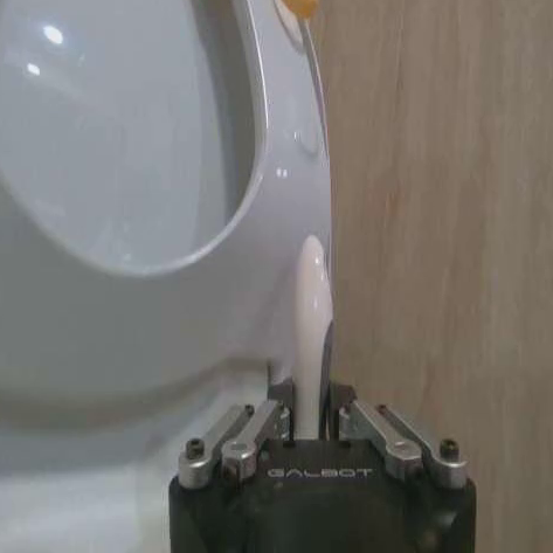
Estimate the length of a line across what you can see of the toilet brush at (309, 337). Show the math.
Actual size ≈ 2.0 cm
Edges: (294, 337), (332, 337)
Size in the image = 332 − 294 = 38 px
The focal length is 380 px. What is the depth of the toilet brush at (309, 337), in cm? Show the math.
Distance from the camera = focal length × actual size / size in the image = 380 × 2.0 / 38 = 20.0 cm
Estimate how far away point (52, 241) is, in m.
0.203
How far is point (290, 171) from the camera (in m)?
0.328
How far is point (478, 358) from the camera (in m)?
0.558
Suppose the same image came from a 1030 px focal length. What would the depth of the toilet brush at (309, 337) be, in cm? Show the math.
Distance from the camera = focal length × actual size / size in the image = 1030 × 2.0 / 38 = 54.2 cm
